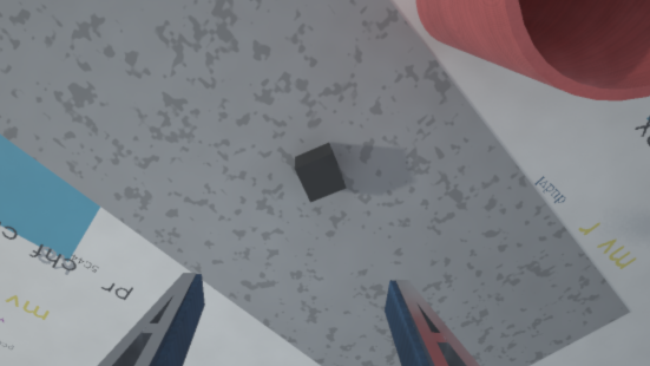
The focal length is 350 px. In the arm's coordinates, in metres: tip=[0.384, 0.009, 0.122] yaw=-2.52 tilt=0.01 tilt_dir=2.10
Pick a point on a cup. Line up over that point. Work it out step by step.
Cup: pixel (566, 4)
Where the gripper would land: (297, 181)
Gap right in the picture ≈ 0.107 m
Gap up in the picture ≈ 0.097 m
Picture right, in the arm's axes = (cos(yaw), sin(yaw)) = (cos(-2.52), sin(-2.52)) = (-0.813, -0.582)
Picture up, in the arm's axes = (-sin(yaw), cos(yaw)) = (0.582, -0.813)
Move = gap right × picture right + gap up × picture up = 0.107 × (-0.813, -0.582) + 0.097 × (0.582, -0.813) = (-0.031, -0.141) m
Target = tip + move = (0.384, 0.009) + (-0.031, -0.141) = (0.353, -0.132) m
Distance to move = √((-0.031)² + (-0.141)²) = 0.144 m
Lined up before moving (within 0.02 m)? 0.144 ≥ 0.02, so no
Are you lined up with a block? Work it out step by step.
Block: pixel (319, 172)
Where the gripper would land: (297, 181)
Gap right in the picture ≈ 0.012 m
Gap up in the picture ≈ 0.015 m
Picture right, in the arm's axes = (cos(yaw), sin(yaw)) = (cos(-2.52), sin(-2.52)) = (-0.813, -0.582)
Picture up, in the arm's axes = (-sin(yaw), cos(yaw)) = (0.582, -0.813)
Move = gap right × picture right + gap up × picture up = 0.012 × (-0.813, -0.582) + 0.015 × (0.582, -0.813) = (-0.001, -0.019) m
Target = tip + move = (0.384, 0.009) + (-0.001, -0.019) = (0.383, -0.010) m
Distance to move = √((-0.001)² + (-0.019)²) = 0.019 m
Lined up (within 0.02 m)? 0.019 < 0.02, so yes
